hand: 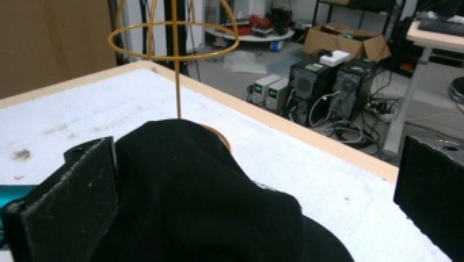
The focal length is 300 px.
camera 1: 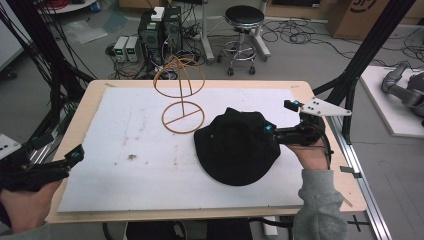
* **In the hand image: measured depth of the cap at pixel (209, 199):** 15.7 cm
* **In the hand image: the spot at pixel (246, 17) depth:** 309.9 cm
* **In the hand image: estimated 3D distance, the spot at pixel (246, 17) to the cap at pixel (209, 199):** 319.4 cm
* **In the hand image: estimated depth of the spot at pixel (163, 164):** 16.1 cm
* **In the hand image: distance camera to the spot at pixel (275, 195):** 17.2 cm
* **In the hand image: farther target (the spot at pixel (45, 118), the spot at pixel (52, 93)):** the spot at pixel (52, 93)
